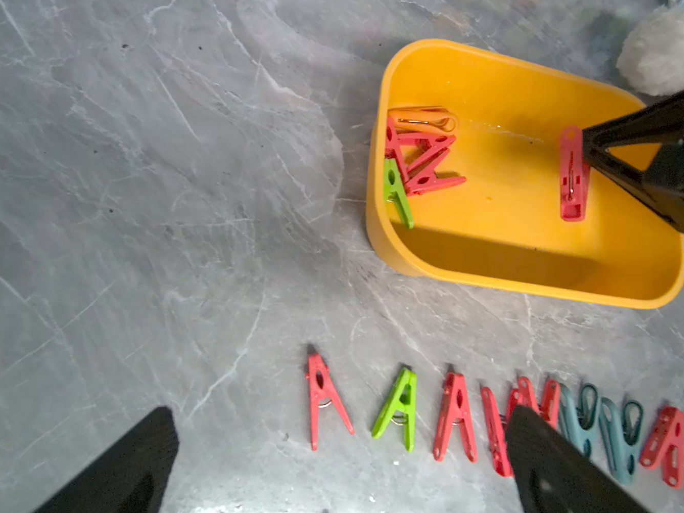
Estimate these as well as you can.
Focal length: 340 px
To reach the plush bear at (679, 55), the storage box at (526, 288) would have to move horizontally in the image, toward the right.
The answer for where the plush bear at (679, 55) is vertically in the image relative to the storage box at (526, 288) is up.
